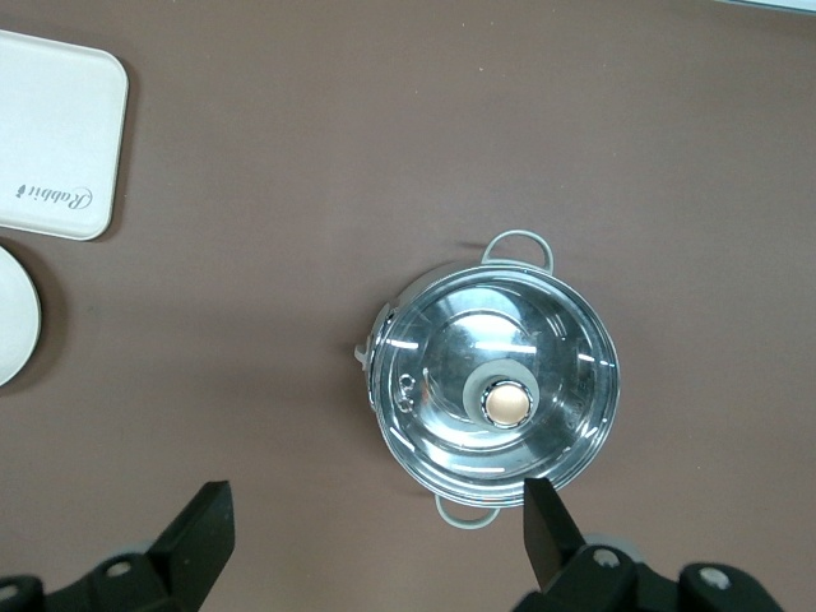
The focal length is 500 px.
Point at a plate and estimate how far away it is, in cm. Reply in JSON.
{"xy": [64, 98], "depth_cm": 57.2}
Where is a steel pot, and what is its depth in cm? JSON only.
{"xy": [451, 351], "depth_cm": 55.9}
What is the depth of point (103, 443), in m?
0.61
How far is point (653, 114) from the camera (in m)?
0.59
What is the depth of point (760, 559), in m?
0.64
